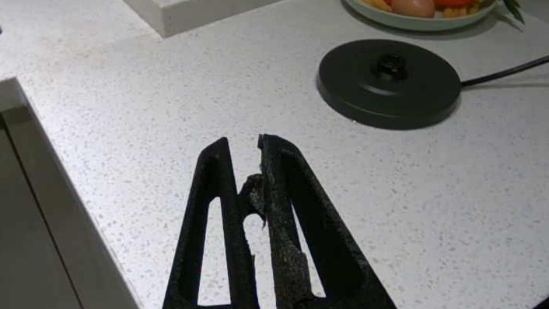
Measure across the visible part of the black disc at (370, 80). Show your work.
True size ~ 13.9 cm
Edges: (319, 71), (458, 97)
Apparent size = sqrt((458 - 319)**2 + (97 - 71)**2) = 141 px
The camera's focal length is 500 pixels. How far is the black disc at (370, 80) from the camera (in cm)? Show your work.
Depth = focal length * true size / apparent size = 500 * 13.9 / 141 = 49.3 cm
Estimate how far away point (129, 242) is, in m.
0.40
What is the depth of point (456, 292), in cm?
35.6
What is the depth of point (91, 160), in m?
0.46
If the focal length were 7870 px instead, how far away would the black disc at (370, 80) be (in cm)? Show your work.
Depth = focal length * true size / apparent size = 7870 * 13.9 / 141 = 775.8 cm
